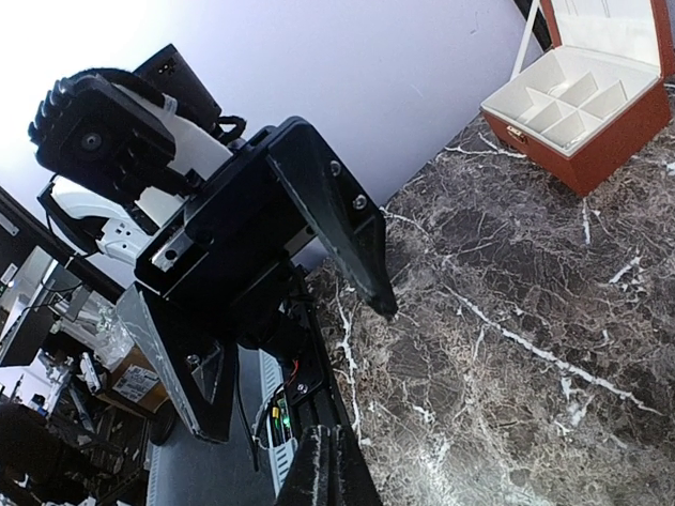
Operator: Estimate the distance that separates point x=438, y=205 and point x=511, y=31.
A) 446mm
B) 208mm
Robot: A
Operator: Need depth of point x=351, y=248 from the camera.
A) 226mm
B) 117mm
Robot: B
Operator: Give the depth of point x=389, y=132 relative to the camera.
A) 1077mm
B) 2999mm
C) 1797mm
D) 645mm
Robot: D
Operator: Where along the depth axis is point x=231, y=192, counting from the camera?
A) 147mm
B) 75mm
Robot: A
